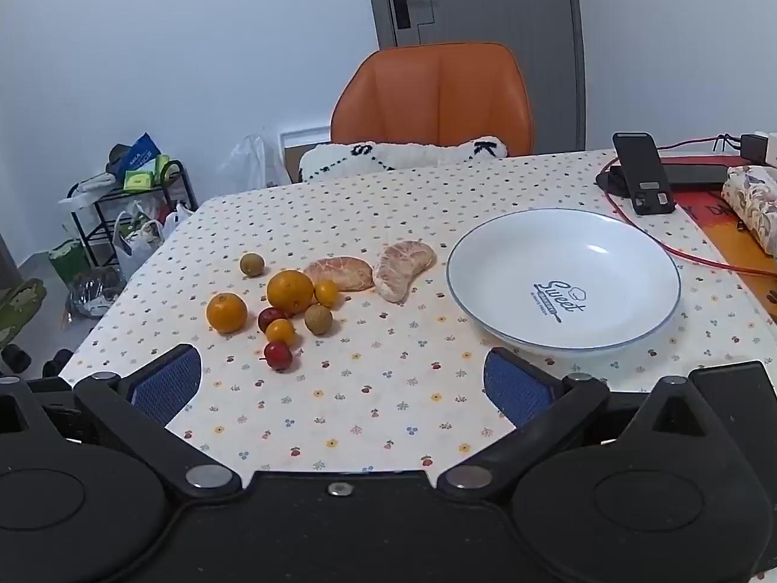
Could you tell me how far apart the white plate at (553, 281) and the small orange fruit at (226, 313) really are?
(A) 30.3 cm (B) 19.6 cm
(A)
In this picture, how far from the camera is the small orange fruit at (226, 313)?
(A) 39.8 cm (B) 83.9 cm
(A)
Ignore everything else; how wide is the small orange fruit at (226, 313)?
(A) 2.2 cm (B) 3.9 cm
(B)
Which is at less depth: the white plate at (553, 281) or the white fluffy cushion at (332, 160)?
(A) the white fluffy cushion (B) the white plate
(B)
